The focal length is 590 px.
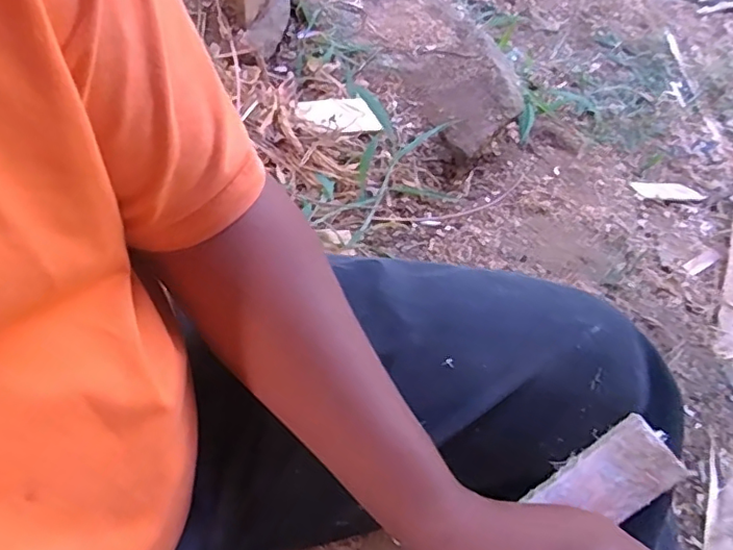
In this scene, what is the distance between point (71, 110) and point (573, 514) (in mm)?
306

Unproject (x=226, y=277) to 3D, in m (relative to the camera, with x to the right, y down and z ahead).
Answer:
(-0.075, 0.001, 0.309)

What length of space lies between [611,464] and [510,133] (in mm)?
762

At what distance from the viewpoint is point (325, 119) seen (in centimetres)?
80.3

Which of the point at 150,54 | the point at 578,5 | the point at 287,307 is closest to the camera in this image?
the point at 150,54

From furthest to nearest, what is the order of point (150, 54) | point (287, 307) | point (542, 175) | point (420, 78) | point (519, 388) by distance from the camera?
point (542, 175), point (420, 78), point (519, 388), point (287, 307), point (150, 54)

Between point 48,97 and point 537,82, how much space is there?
45.91 inches

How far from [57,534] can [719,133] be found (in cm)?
151.0

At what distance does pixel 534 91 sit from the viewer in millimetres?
1192

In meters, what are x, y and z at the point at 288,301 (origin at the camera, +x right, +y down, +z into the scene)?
(-0.042, 0.014, 0.313)

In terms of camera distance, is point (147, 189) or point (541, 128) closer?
point (147, 189)

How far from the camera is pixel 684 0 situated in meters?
1.671

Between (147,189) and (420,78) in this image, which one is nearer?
(147,189)

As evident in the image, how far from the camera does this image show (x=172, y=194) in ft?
0.903

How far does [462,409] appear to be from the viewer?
0.389 metres

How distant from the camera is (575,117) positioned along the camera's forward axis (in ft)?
3.935

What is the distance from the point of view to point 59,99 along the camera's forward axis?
19.5 cm

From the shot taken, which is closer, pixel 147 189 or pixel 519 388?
pixel 147 189

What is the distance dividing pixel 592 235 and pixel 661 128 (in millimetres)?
496

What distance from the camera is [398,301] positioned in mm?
407

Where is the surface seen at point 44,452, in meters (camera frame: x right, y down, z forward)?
(-0.134, 0.074, 0.234)

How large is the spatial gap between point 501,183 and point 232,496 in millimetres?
696

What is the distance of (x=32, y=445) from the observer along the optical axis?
230mm
